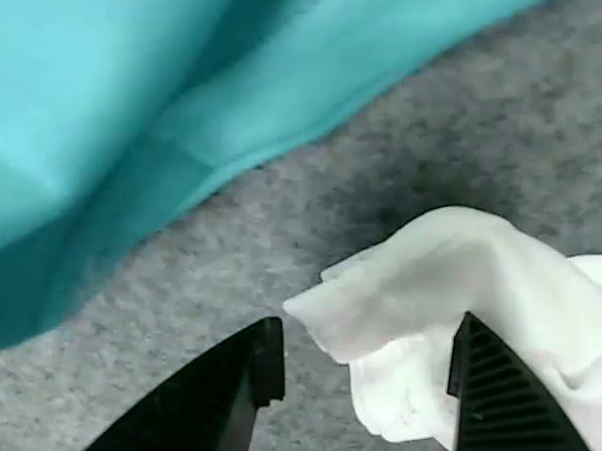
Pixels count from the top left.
> What is the depth value of the point at [142, 319]?
14.1 cm
> Give the depth of the point at [245, 277] relative to the camera.
13.3 cm
> Can you measure the point at [245, 277] to the point at [578, 390]?
8.2 cm
> Out of the point at [578, 390] and the point at [313, 95], which one is the farther away?
The point at [578, 390]
> Kindly provide the distance between the point at [142, 319] and the point at [313, 95].
7.5 cm
> Could you tell me how far apart the point at [213, 379] and the point at [569, 51] really are?
9.0 cm
